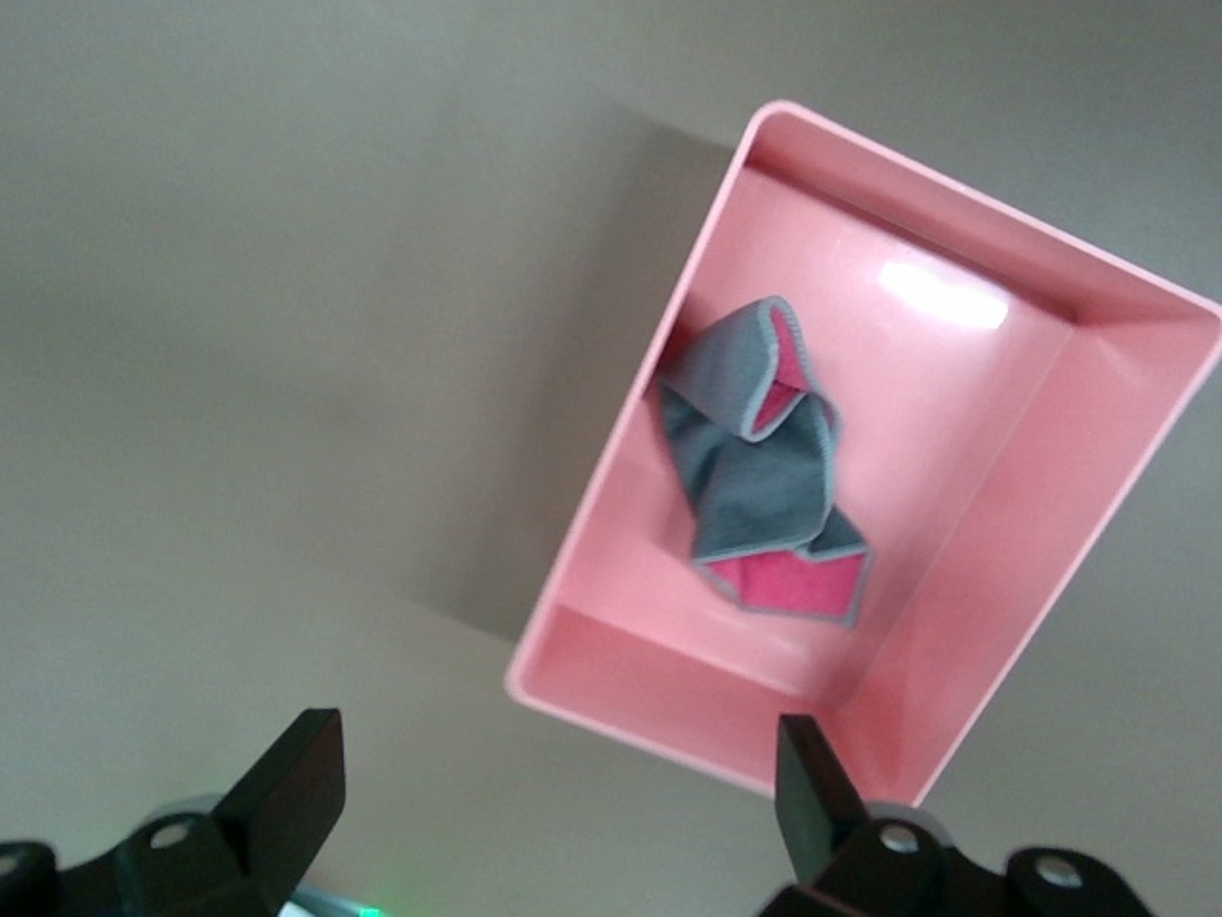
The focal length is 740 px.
### How wide is the cloth at pixel (749,421), for grasping purposes? [centimeters]
It measures about 9.1 centimeters.

### which one closer to camera, the pink bin at pixel (1007,371) or the cloth at pixel (749,421)?
The cloth is in front.

